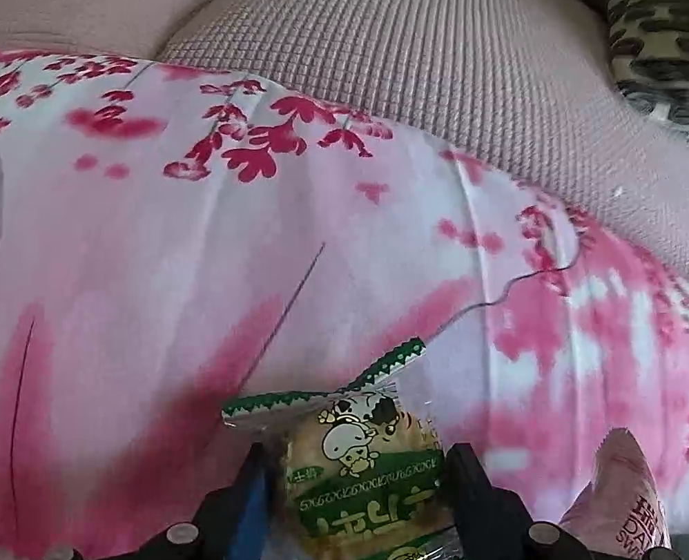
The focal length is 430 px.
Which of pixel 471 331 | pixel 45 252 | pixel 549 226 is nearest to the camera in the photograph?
pixel 45 252

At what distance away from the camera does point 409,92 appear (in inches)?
8.94

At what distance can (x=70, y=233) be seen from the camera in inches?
5.15

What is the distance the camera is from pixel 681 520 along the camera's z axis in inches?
5.68

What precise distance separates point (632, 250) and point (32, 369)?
0.301 m

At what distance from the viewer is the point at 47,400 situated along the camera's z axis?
10.4 centimetres

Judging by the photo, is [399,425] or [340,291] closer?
[399,425]

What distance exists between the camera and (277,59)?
223mm

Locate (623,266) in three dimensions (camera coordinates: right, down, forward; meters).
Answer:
(0.156, -0.013, 0.202)

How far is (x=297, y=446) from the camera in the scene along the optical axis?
0.344 ft

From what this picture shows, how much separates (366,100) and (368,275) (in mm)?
116

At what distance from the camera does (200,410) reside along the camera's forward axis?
0.392ft

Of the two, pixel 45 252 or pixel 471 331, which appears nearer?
pixel 45 252

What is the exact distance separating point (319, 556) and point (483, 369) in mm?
90

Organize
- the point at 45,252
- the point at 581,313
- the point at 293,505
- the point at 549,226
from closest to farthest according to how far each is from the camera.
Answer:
1. the point at 293,505
2. the point at 45,252
3. the point at 581,313
4. the point at 549,226

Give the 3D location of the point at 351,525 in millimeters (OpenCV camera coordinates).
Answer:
(2, 63, 97)

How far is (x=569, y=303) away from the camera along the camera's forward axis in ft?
0.583

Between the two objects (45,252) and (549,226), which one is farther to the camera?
(549,226)

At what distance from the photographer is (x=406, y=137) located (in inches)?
7.91

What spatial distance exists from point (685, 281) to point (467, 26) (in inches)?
9.68

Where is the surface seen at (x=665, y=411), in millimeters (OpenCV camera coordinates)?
(168, 62, 167)

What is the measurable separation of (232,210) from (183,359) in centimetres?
5.8

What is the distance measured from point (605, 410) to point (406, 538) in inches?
4.66
